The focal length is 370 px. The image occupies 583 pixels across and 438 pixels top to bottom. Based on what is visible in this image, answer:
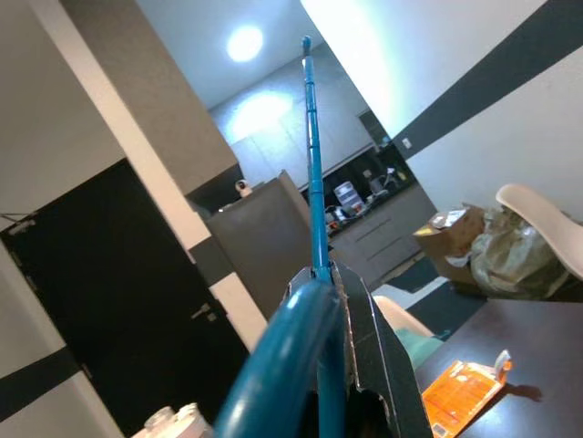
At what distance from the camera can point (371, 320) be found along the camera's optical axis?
80 mm

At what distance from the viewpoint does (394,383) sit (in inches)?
2.65

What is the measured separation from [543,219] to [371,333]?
1.272 metres

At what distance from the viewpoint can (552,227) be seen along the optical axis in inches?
43.48

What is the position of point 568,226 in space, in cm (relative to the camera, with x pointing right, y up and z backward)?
(87.2, -3.2, -116.8)

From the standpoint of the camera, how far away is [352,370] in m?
0.069

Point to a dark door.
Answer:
[119,302]

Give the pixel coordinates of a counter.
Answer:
[378,195]

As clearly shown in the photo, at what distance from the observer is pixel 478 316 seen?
69.9 cm

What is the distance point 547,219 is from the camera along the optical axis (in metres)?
1.133

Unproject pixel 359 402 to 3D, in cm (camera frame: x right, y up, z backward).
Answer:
(1.2, -3.3, -6.6)

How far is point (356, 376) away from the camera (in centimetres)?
6.8

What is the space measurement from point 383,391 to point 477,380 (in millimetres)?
554

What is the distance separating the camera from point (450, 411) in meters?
0.500

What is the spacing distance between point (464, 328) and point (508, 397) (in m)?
0.230
